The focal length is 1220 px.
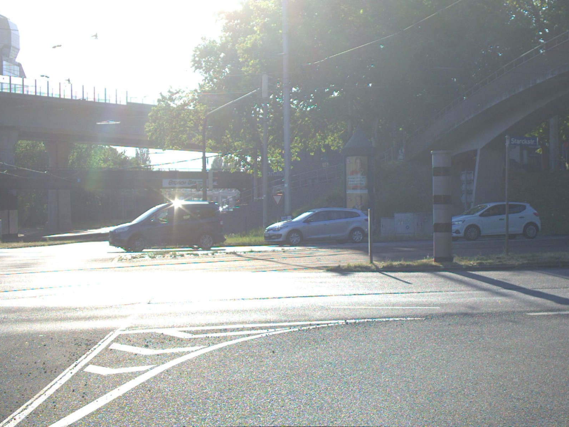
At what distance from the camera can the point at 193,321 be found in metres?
15.7

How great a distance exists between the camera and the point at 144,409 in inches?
357

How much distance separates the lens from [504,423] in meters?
8.61

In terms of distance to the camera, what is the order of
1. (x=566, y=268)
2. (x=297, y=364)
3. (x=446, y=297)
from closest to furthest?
(x=297, y=364), (x=446, y=297), (x=566, y=268)

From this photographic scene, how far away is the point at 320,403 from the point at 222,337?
15.0ft

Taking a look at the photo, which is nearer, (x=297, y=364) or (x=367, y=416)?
(x=367, y=416)

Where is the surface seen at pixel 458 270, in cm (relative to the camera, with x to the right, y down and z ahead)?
(362, 119, 2537)

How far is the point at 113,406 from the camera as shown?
363 inches

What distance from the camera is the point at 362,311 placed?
16949mm

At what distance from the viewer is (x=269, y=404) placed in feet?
30.5

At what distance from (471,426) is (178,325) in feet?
24.0

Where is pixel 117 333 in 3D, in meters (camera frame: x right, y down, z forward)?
(-1.96, 1.40, 14.36)

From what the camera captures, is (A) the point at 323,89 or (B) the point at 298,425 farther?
(A) the point at 323,89

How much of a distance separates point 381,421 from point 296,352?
3887 mm

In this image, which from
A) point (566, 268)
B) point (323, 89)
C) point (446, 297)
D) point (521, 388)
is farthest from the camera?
point (323, 89)

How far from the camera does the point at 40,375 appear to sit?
1090cm

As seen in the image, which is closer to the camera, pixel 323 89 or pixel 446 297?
pixel 446 297

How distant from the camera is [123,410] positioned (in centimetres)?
902

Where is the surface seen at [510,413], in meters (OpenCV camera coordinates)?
(1.66, 1.46, 8.96)

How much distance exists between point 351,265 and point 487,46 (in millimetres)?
52678

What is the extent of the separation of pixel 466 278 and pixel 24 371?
45.3 ft

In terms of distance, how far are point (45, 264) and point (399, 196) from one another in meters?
41.4

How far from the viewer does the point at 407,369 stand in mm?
11224
